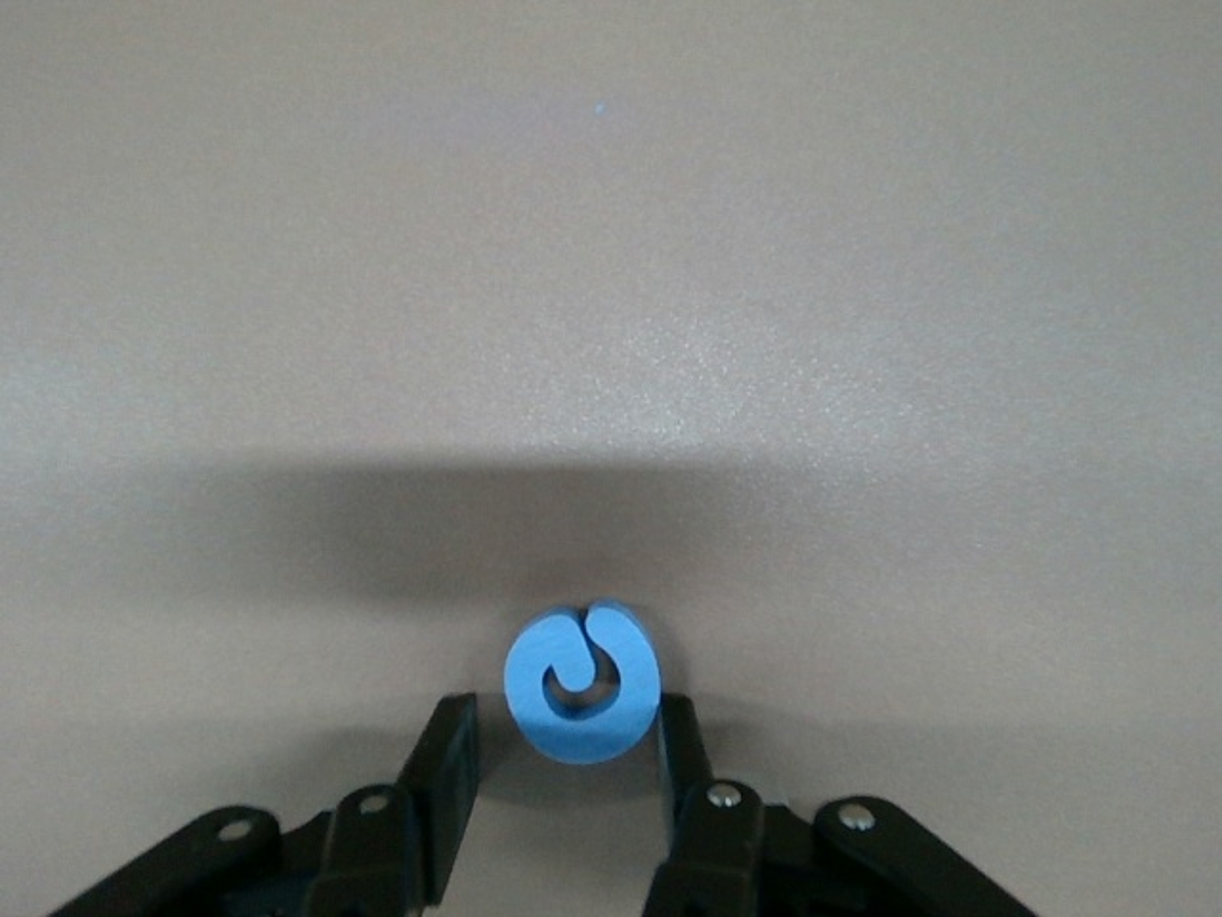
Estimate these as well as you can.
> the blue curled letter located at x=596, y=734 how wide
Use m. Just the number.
0.031
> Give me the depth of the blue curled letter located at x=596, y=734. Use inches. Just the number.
5.8
